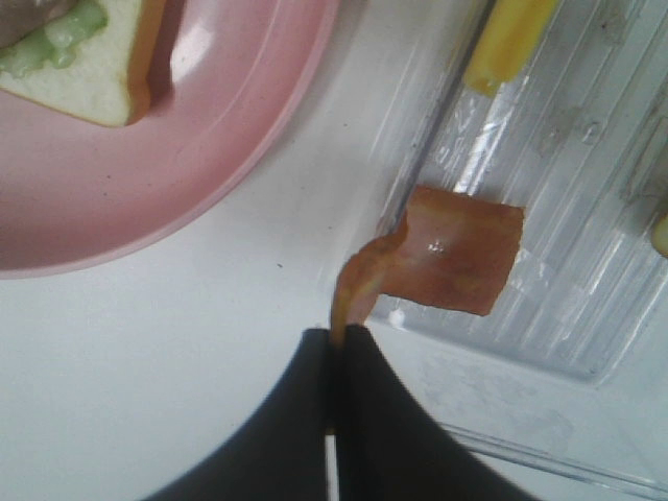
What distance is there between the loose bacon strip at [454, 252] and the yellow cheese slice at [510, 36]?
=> 9.1 cm
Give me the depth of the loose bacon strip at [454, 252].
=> 18.3 cm
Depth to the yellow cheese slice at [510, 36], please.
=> 10.5 cm
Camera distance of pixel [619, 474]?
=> 23.8 cm
